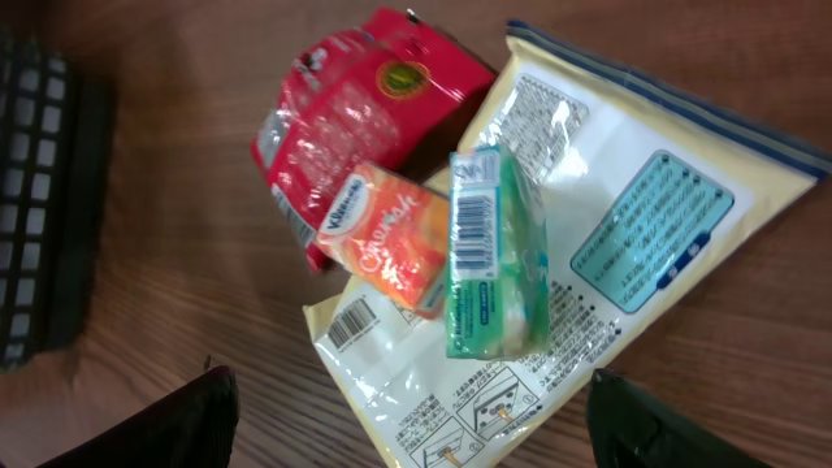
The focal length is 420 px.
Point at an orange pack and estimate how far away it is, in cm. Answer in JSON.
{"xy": [382, 233], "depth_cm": 19.8}
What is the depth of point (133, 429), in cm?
6.4
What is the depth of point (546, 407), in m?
0.175
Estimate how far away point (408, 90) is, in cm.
22.5
